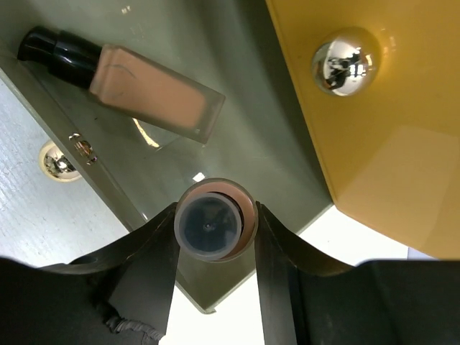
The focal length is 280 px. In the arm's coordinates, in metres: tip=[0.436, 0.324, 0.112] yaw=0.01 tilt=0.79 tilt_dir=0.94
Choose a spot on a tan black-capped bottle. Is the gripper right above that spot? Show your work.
Tan black-capped bottle: pixel (154, 90)
Going straight down, the gripper lands at: (171, 175)
Error right in the picture ≈ -0.019 m
Error up in the picture ≈ 0.060 m
Picture right, in the arm's axes = (cos(yaw), sin(yaw)) = (cos(0.01), sin(0.01)) = (1.000, 0.010)
Picture up, in the arm's axes = (-sin(yaw), cos(yaw)) = (-0.010, 1.000)
Move = error right × picture right + error up × picture up = -0.019 × (1.000, 0.010) + 0.060 × (-0.010, 1.000) = (-0.020, 0.060) m
New position = tip + move = (0.436, 0.324) + (-0.020, 0.060) = (0.416, 0.384) m
Length of the move = √((-0.020)² + 0.060²) = 0.063 m
Lined up (within 0.02 m)? 0.063 ≥ 0.02, so no
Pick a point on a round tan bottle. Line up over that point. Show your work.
Round tan bottle: pixel (210, 224)
Going straight down, the gripper lands at: (171, 175)
Error right in the picture ≈ -0.020 m (measured parallel to the ground, though from here the point appears right of the landing spot)
Error up in the picture ≈ 0.008 m (measured parallel to the ground, though from here the point appears below the landing spot)
Picture right, in the arm's axes = (cos(yaw), sin(yaw)) = (cos(0.01), sin(0.01)) = (1.000, 0.010)
Picture up, in the arm's axes = (-sin(yaw), cos(yaw)) = (-0.010, 1.000)
Move = error right × picture right + error up × picture up = -0.020 × (1.000, 0.010) + 0.008 × (-0.010, 1.000) = (-0.020, 0.008) m
New position = tip + move = (0.436, 0.324) + (-0.020, 0.008) = (0.416, 0.332) m
Length of the move = √((-0.020)² + 0.008²) = 0.022 m
Lined up before the move (within 0.02 m)? 0.022 ≥ 0.02, so no
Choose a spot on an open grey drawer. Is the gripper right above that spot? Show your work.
Open grey drawer: pixel (251, 136)
Going straight down, the gripper lands at: (171, 175)
Error right in the picture ≈ 0.056 m
Error up in the picture ≈ 0.028 m
Picture right, in the arm's axes = (cos(yaw), sin(yaw)) = (cos(0.01), sin(0.01)) = (1.000, 0.010)
Picture up, in the arm's axes = (-sin(yaw), cos(yaw)) = (-0.010, 1.000)
Move = error right × picture right + error up × picture up = 0.056 × (1.000, 0.010) + 0.028 × (-0.010, 1.000) = (0.056, 0.029) m
New position = tip + move = (0.436, 0.324) + (0.056, 0.029) = (0.492, 0.353) m
Length of the move = √(0.056² + 0.029²) = 0.063 m
Lined up (within 0.02 m)? 0.063 ≥ 0.02, so no
